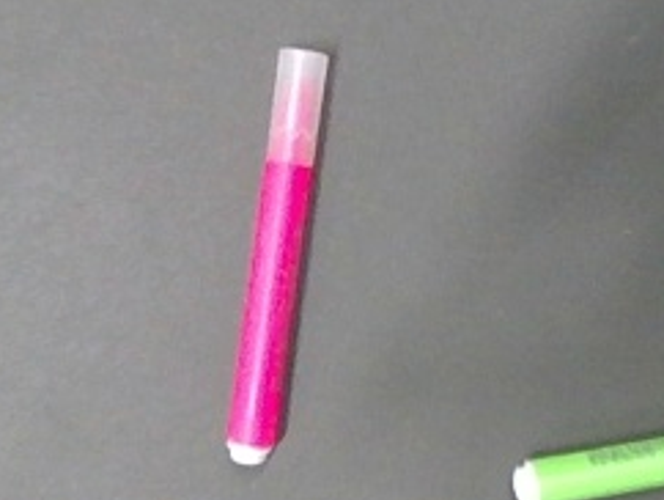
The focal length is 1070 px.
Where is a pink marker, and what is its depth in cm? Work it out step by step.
Pixel: (278, 256)
Opposite edges: (249, 466), (307, 50)
Size in pixels = √((307 − 249)² + (466 − 50)²) = 420 px
True size ≈ 13.6 cm
Depth = focal length × true size / size in pixels = 1070 × 13.6 / 420 = 34.6 cm
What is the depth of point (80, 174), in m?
0.346
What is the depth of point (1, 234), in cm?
34.9
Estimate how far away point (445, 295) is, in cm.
35.0
